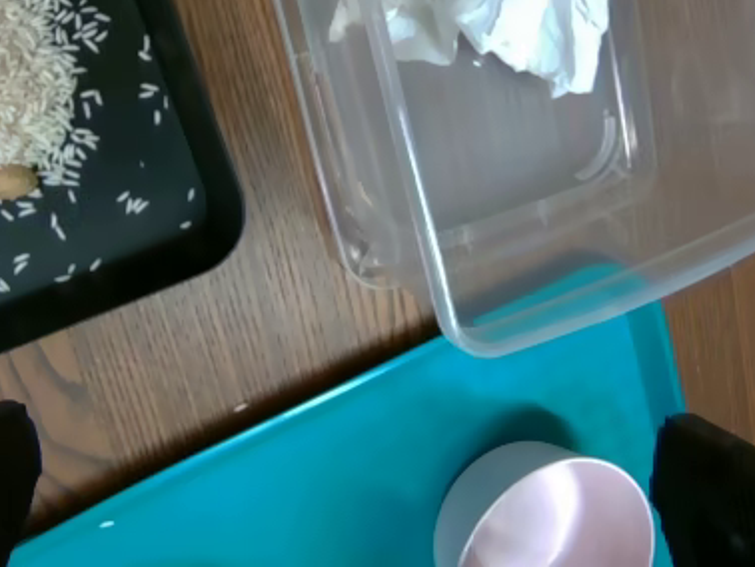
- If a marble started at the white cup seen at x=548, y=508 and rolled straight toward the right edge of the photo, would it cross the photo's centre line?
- No.
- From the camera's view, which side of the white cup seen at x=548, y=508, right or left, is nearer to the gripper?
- Left.
